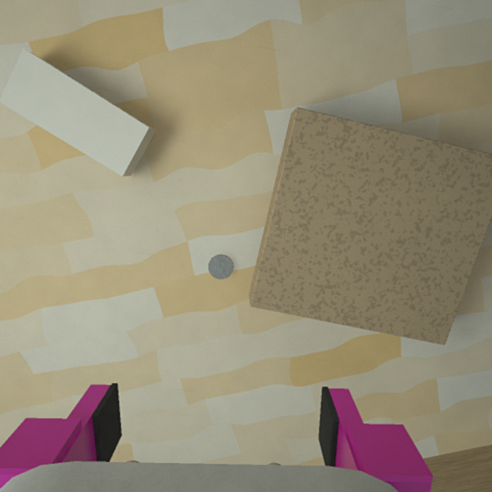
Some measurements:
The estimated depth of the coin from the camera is 36 centimeters.
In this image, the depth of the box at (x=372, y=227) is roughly 32 centimeters.
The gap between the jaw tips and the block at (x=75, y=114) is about 28 centimeters.
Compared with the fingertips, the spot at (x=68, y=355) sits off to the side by 18 centimeters left.
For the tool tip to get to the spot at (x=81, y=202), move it 15 centimeters left, 6 centimeters up and 22 centimeters forward.
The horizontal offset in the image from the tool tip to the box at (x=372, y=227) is 12 centimeters right.
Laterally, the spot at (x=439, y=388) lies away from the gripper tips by 22 centimeters right.
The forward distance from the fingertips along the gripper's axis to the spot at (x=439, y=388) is 23 centimeters.
